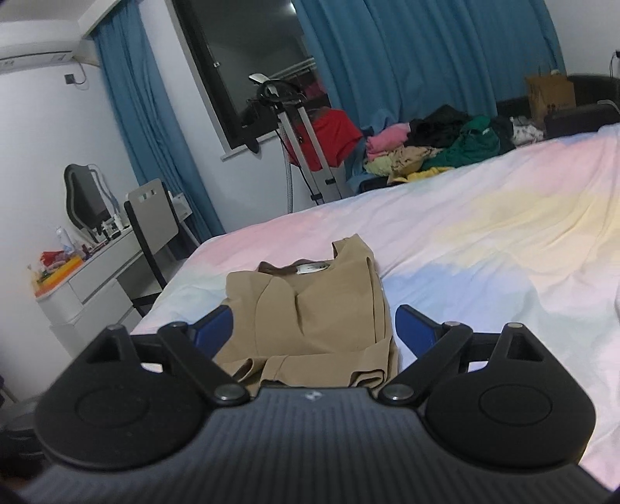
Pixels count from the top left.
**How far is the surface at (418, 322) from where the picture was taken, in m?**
The camera is 0.108 metres from the surface at (418, 322).

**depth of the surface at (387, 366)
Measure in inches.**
About 9.6 inches from the camera.

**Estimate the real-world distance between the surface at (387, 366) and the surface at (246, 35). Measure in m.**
They're about 2.037 metres apart.

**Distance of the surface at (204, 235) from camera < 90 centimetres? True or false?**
false

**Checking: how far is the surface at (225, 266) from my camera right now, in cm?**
About 63.0 centimetres.

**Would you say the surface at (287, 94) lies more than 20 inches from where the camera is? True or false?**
true

